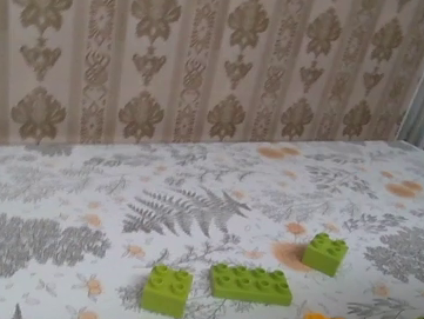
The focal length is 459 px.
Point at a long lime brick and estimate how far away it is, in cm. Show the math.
Position in the image: (250, 284)
Edges: (210, 279), (290, 289)
Apparent size = sqrt((290 - 210)^2 + (289 - 279)^2) = 81 px
Real size: about 6.4 cm
Distance = focal length * real size / apparent size = 459 * 6.4 / 81 = 36.3 cm
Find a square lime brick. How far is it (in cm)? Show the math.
Position in the image: (168, 290)
Edges: (159, 314), (172, 269)
Apparent size = sqrt((172 - 159)^2 + (314 - 269)^2) = 47 px
Real size: about 3.6 cm
Distance = focal length * real size / apparent size = 459 * 3.6 / 47 = 35.2 cm
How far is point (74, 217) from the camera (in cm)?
42.9
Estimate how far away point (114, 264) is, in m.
0.38
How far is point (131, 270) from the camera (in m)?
0.37
